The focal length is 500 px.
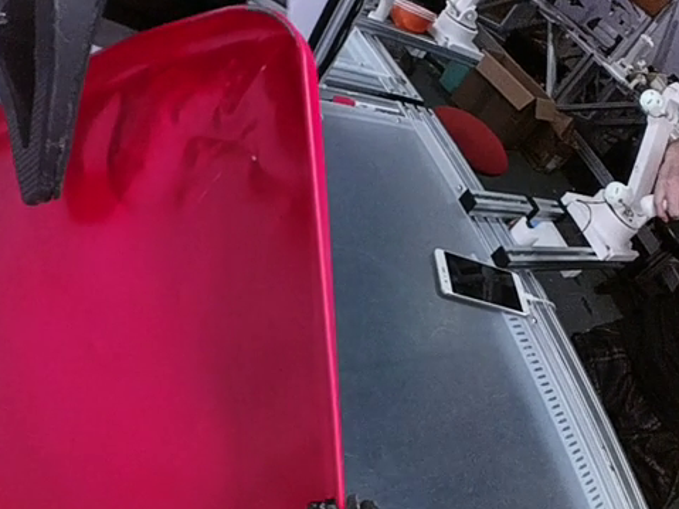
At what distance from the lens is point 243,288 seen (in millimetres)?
107

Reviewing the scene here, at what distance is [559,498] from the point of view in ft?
1.610

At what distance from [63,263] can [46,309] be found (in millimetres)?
16

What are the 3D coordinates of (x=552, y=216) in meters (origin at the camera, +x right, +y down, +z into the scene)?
(0.398, -0.074, 0.882)

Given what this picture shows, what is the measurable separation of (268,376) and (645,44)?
360.1 centimetres

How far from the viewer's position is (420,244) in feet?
2.160

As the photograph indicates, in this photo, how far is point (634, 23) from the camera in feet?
9.511

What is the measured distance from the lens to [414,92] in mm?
972

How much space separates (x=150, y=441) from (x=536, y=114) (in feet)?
10.495

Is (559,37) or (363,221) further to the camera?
(559,37)

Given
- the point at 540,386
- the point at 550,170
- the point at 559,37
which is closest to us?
the point at 540,386

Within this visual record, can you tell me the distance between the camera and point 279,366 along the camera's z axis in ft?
0.327

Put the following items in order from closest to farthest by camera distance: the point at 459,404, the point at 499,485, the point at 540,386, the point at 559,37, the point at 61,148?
the point at 61,148
the point at 499,485
the point at 459,404
the point at 540,386
the point at 559,37

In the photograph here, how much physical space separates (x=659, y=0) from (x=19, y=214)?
387.5 centimetres

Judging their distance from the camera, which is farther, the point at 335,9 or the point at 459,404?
the point at 335,9

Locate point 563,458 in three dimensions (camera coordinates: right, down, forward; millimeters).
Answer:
(273, 245, 532)

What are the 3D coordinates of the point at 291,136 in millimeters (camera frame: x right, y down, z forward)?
(-10, -25, 106)

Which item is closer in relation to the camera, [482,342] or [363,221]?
[482,342]

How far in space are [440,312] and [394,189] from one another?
8.10 inches

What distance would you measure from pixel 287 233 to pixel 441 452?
0.430 metres

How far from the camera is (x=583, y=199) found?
91.0 cm

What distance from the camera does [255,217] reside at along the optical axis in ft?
0.356

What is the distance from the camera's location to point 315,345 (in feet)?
0.316
